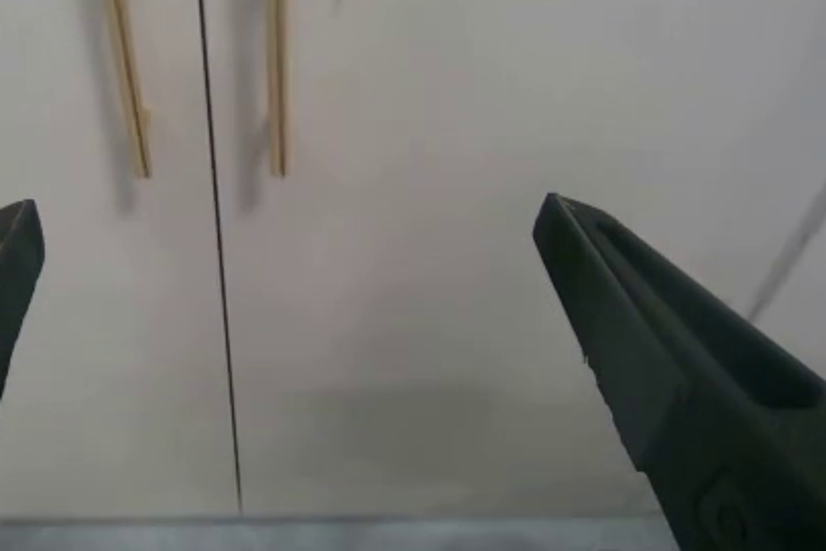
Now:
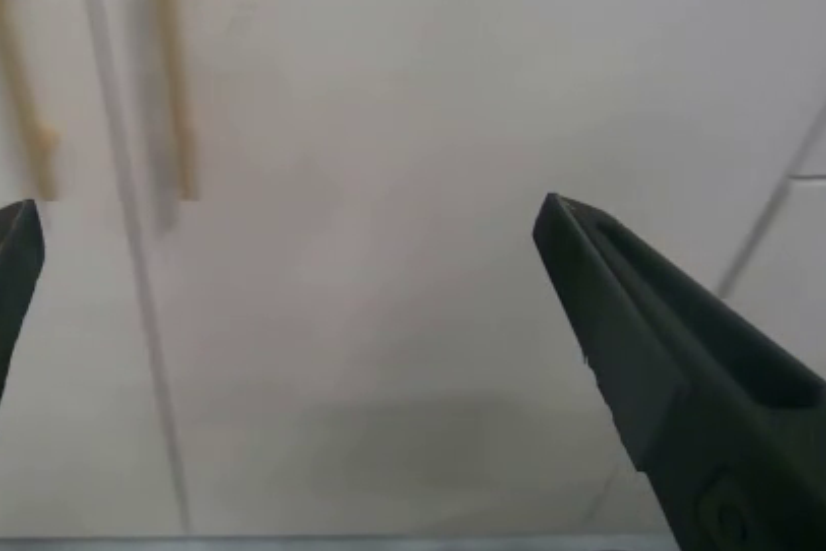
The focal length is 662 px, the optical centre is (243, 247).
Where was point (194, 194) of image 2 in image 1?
[286, 172]
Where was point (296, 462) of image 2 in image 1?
[352, 439]
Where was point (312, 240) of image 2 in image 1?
[388, 215]
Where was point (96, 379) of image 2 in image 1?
[166, 358]
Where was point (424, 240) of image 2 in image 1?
[495, 214]
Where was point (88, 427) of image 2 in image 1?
[153, 407]
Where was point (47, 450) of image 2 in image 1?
[111, 431]
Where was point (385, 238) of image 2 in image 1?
[458, 212]
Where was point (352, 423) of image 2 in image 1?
[411, 398]
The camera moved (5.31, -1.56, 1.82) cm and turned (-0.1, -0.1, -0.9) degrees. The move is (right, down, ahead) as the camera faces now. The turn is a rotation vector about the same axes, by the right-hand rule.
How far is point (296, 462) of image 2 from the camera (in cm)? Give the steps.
In image 1: (352, 439)
Lens distortion: small
Without the rotation = (352, 439) rotated by (0.1, 0.1, 0.9) degrees = (350, 439)
Disparity in x = 350 - 296 = 54 px
Pixels from centre = 350 - 243 = 107 px
Depth = (focal length * move right - pixels from centre * move ahead) / disparity = (662 * 5.31 - 107 * 1.82) / 54 = (3515.22 - 194.74) / 54 = 3320.48 / 54 = 61.5 cm
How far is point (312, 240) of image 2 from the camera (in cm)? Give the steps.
In image 1: (388, 215)
Lens distortion: small
Without the rotation = (388, 215) rotated by (0.1, 0.1, 0.9) degrees = (390, 216)
Disparity in x = 390 - 312 = 78 px
Pixels from centre = 390 - 243 = 147 px
Depth = (focal length * move right - pixels from centre * move ahead) / disparity = (662 * 5.31 - 147 * 1.82) / 78 = (3515.22 - 267.54) / 78 = 3247.68 / 78 = 41.6 cm
